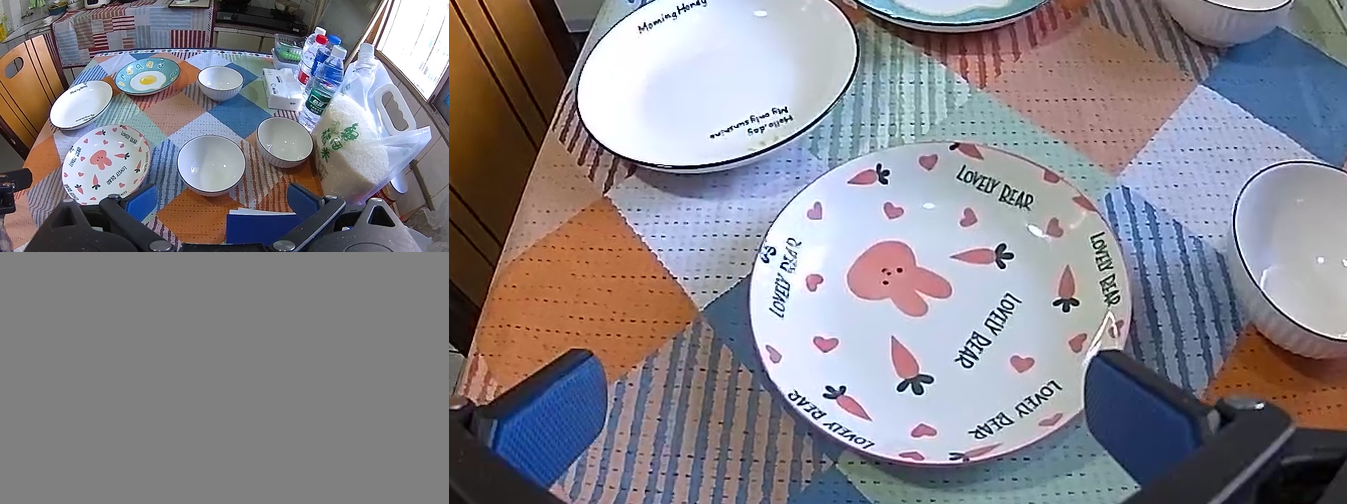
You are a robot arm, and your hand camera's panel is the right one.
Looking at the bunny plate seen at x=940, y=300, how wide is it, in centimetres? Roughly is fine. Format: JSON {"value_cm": 20}
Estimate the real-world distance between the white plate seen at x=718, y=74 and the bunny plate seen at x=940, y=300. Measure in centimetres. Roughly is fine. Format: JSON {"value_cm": 25}
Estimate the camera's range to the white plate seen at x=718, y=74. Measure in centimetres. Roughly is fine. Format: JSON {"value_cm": 55}
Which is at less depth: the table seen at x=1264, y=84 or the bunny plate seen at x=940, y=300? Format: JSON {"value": "bunny plate"}
